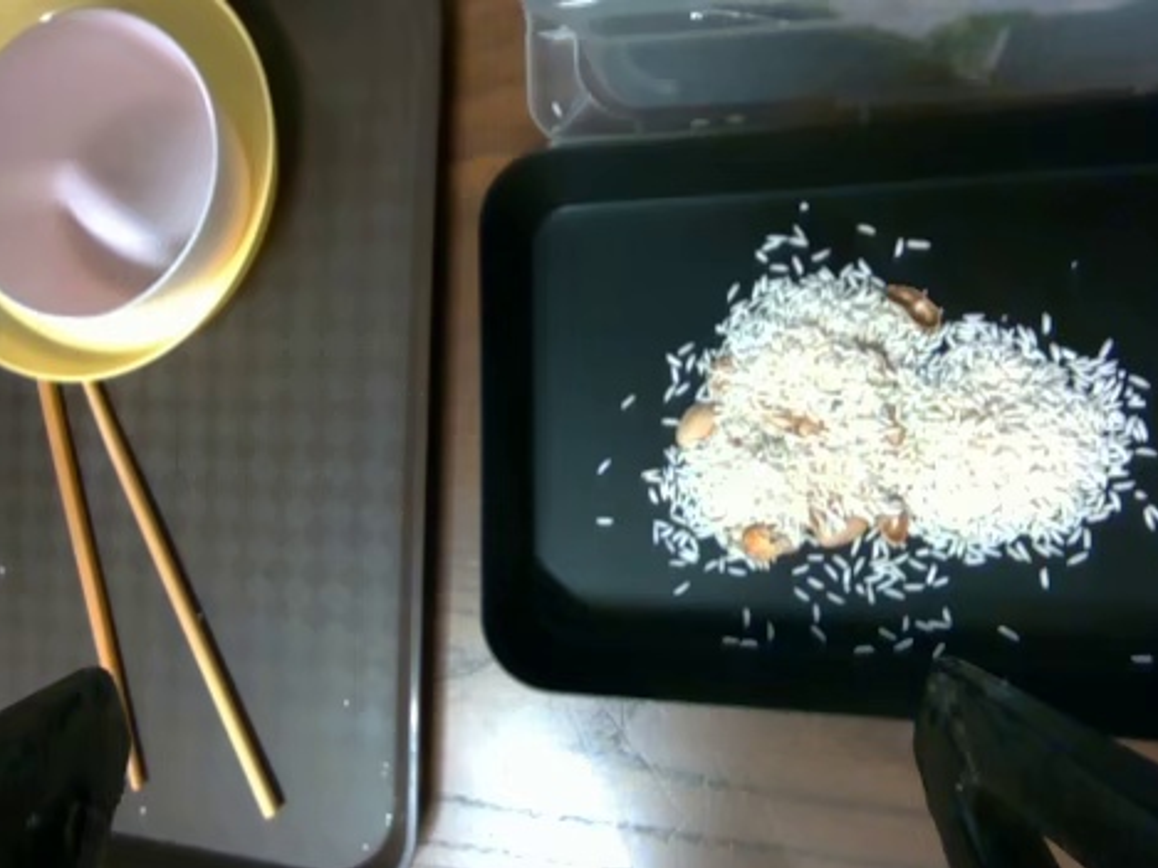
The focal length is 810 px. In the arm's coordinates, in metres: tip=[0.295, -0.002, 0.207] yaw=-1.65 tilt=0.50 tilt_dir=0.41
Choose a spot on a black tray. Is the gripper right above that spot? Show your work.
Black tray: at (1102, 211)
Going straight down, the gripper lands at: (648, 538)
Error right in the image ≈ 0.149 m
Error up in the image ≈ 0.113 m
Image right, in the arm's axes = (cos(yaw), sin(yaw)) = (cos(-1.65), sin(-1.65)) = (-0.079, -0.997)
Image up, in the arm's axes = (-sin(yaw), cos(yaw)) = (0.997, -0.079)
Move = error right × image right + error up × image up = 0.149 × (-0.079, -0.997) + 0.113 × (0.997, -0.079) = (0.101, -0.157) m
Target = tip + move = (0.295, -0.002) + (0.101, -0.157) = (0.396, -0.159) m
Length of the move = √(0.101² + (-0.157)²) = 0.187 m
Lined up (within 0.02 m)? 0.187 ≥ 0.02, so no
